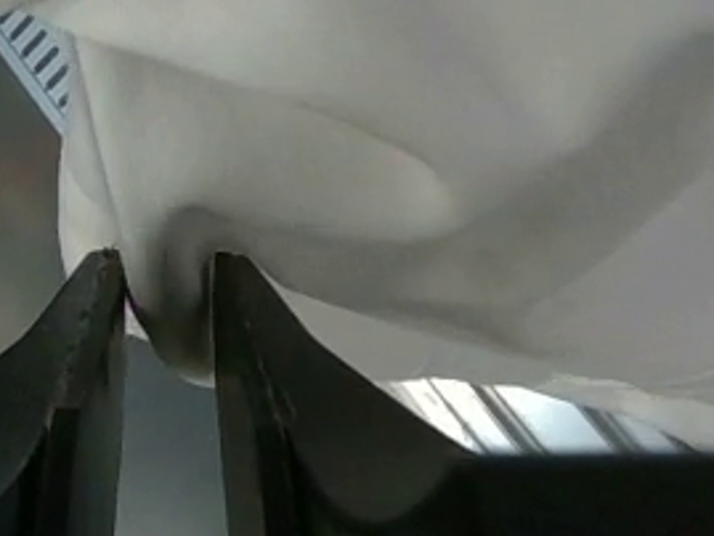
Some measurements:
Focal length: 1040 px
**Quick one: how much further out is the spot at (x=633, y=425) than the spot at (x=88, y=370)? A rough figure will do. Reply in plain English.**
Something like 32 cm.

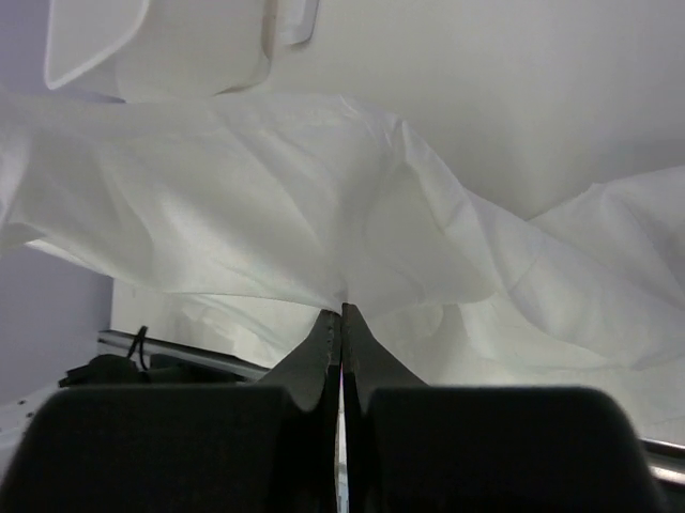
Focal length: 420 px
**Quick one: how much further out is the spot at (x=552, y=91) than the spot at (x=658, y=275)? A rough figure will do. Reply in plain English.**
Something like 5 cm.

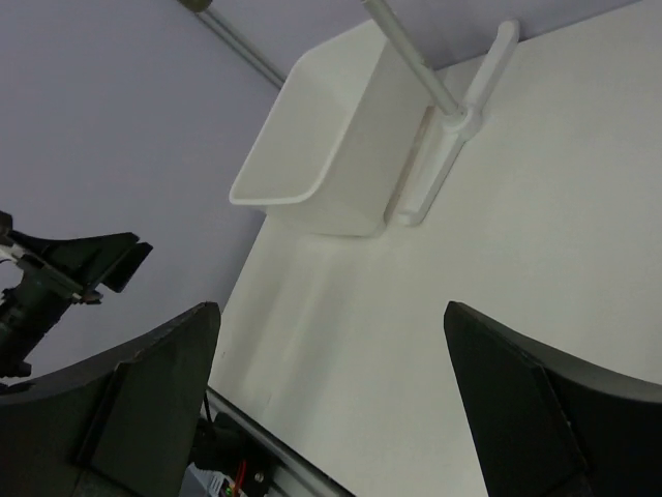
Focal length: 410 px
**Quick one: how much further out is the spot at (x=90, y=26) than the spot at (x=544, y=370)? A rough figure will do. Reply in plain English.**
Something like 67 cm.

